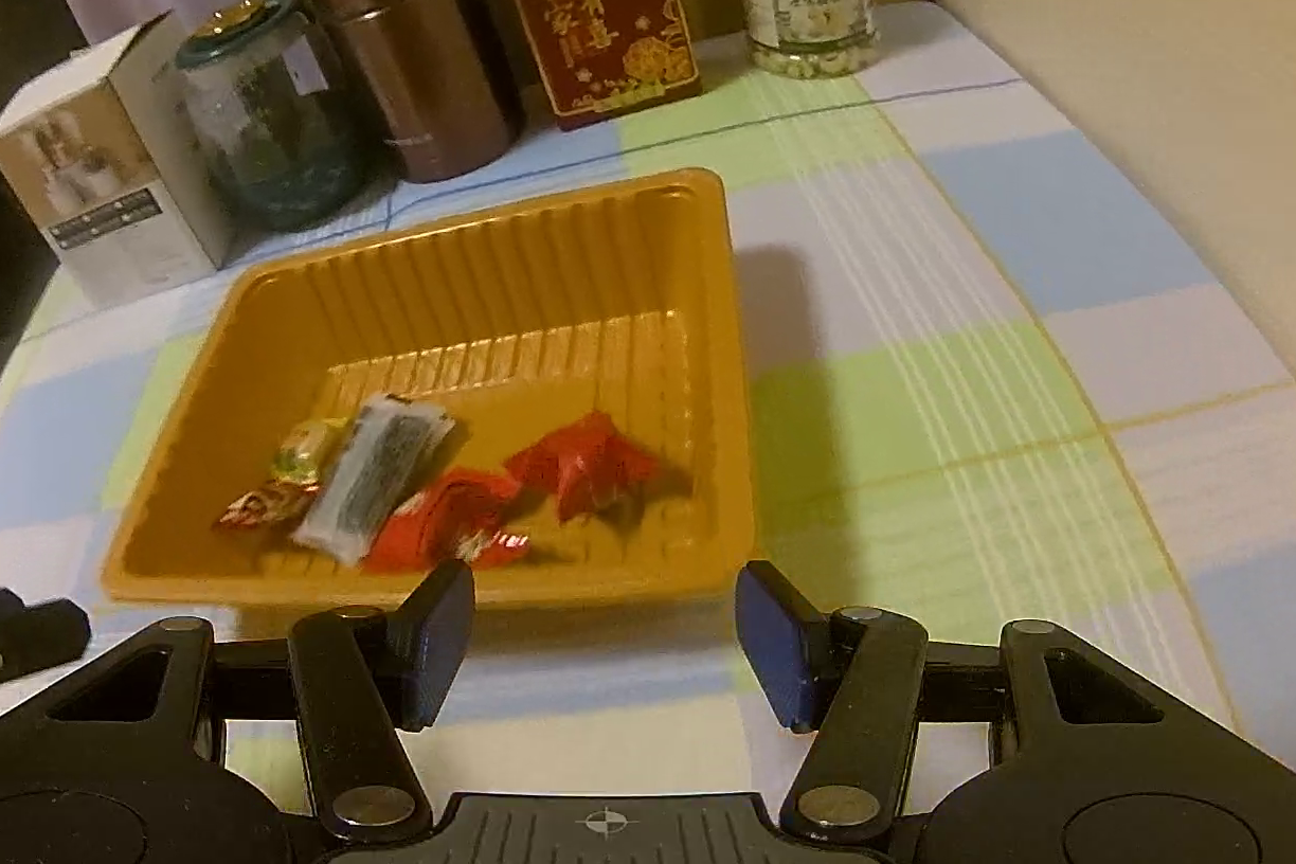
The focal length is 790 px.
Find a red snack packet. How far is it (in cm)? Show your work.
Location: (586, 465)
Opposite edges: (560, 428), (607, 505)
Span in pixels = √((607 - 560)² + (505 - 428)²) = 90 px
Physical span ≈ 3.7 cm
Distance = focal length × physical span / span in pixels = 790 × 3.7 / 90 = 32.5 cm
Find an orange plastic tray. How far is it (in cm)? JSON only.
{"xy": [527, 317], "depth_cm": 41.0}
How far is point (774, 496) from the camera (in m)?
0.315
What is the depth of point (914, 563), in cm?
27.9
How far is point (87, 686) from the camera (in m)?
0.069
